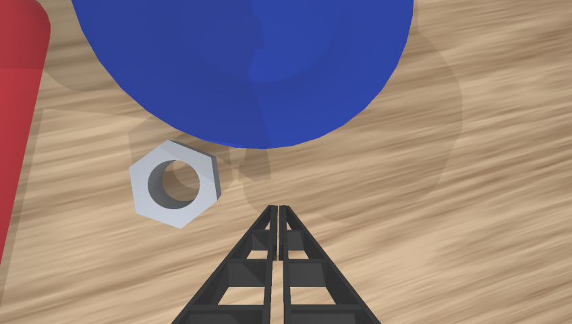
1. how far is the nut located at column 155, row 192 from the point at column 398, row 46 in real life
15.5 cm
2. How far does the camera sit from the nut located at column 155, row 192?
12.6 cm
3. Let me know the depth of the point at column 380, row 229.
16.1 cm
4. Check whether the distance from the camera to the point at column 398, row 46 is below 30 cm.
yes
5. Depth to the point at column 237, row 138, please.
12.9 cm
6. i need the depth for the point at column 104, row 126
13.4 cm
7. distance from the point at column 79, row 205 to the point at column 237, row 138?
9.4 cm
